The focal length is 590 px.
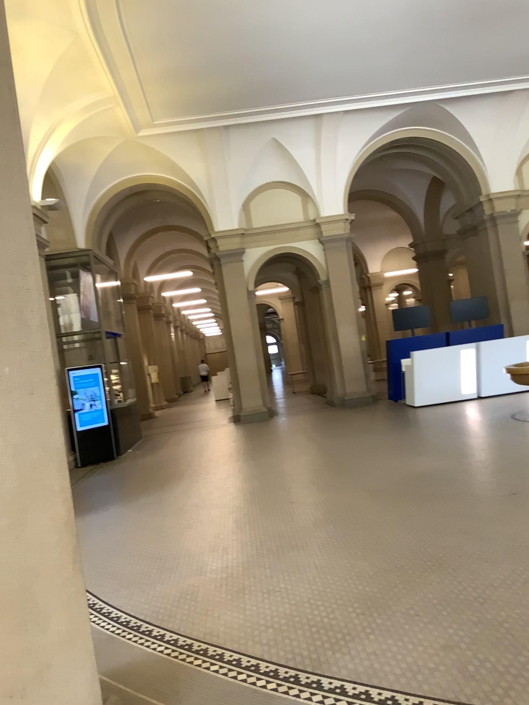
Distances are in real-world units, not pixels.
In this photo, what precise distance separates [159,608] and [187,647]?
0.60m

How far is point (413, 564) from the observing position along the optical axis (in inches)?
151

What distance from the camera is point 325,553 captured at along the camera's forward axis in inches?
167

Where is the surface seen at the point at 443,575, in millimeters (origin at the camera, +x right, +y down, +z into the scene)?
(1092, 1381, 3607)

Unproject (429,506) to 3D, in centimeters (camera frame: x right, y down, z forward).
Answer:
(137, 130, 489)

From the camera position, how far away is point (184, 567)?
4395mm

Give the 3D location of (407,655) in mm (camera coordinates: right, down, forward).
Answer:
(674, 1445, 2787)

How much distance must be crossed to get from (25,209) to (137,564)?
10.8 ft

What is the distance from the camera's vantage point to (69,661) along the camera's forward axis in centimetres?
206

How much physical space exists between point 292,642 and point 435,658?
0.74 m

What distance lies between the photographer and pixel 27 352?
81.0 inches

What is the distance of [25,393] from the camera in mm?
2031

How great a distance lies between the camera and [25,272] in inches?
82.4

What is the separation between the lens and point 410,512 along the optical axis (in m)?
4.83

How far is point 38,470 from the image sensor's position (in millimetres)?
2049
